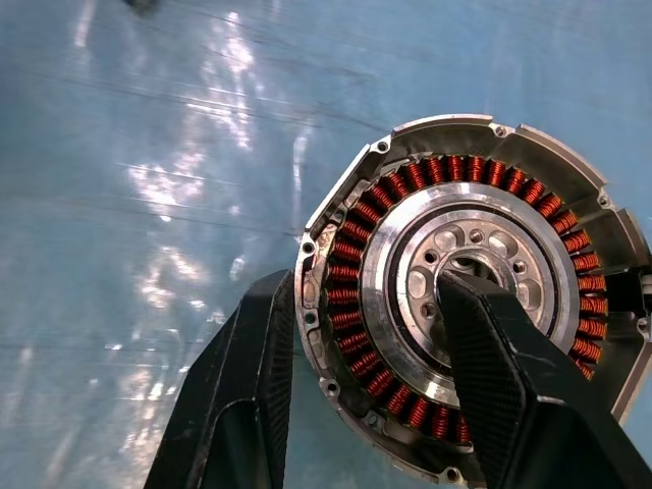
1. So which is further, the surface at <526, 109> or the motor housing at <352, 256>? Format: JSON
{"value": "surface at <526, 109>"}
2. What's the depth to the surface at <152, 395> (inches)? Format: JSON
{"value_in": 4.5}
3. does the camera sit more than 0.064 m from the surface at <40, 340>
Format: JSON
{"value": true}
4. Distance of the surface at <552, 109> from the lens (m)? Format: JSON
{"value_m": 0.172}
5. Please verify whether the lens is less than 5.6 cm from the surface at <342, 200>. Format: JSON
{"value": false}
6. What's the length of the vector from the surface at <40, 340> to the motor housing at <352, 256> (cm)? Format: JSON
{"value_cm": 8.8}
